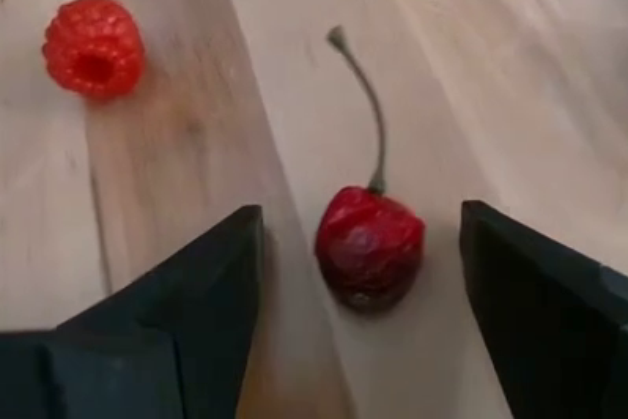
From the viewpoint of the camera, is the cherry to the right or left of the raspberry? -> Right
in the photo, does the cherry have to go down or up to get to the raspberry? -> Up
